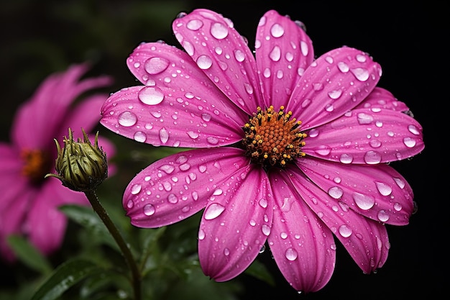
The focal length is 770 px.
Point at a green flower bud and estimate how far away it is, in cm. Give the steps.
Pixel: (80, 163)
Edges: (69, 128), (91, 190)
Size in the image = sqrt((91 - 69)^2 + (190 - 128)^2) = 66 px
Physical size: about 1.4 cm
Distance from the camera = focal length * physical size / size in the image = 770 * 1.4 / 66 = 16.3 cm
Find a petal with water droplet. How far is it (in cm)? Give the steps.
Pixel: (180, 185)
Edges: (126, 212), (243, 153)
Size in the image = sqrt((243 - 126)^2 + (212 - 153)^2) = 131 px
Physical size: about 2.8 cm
Distance from the camera = focal length * physical size / size in the image = 770 * 2.8 / 131 = 16.5 cm
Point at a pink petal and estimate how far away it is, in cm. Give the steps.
Pixel: (170, 119)
Edges: (101, 109), (242, 131)
Size in the image = sqrt((242 - 101)^2 + (131 - 109)^2) = 143 px
Physical size: about 3.1 cm
Distance from the camera = focal length * physical size / size in the image = 770 * 3.1 / 143 = 16.7 cm
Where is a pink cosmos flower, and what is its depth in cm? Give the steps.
Pixel: (267, 147)
Edges: (129, 67), (407, 216)
Size in the image = sqrt((407 - 129)^2 + (216 - 67)^2) = 315 px
Physical size: about 7.3 cm
Distance from the camera = focal length * physical size / size in the image = 770 * 7.3 / 315 = 17.8 cm
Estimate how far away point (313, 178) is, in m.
0.18
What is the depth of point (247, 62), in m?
0.19
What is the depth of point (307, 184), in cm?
18.1
